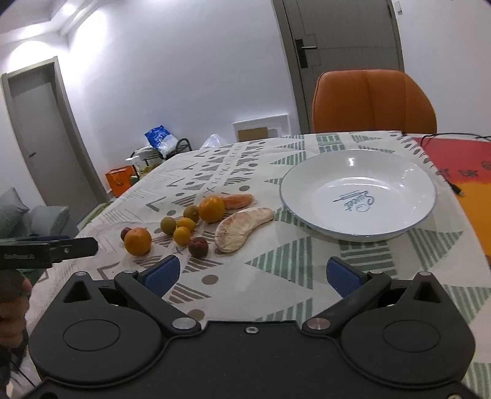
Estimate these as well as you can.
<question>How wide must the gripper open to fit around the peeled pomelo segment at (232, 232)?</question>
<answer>Roughly 35 millimetres.</answer>
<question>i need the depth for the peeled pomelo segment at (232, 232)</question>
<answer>Roughly 282 millimetres.</answer>
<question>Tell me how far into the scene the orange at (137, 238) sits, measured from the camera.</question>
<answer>Roughly 289 millimetres.</answer>
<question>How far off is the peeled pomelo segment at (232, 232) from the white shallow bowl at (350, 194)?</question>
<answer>Roughly 171 millimetres.</answer>
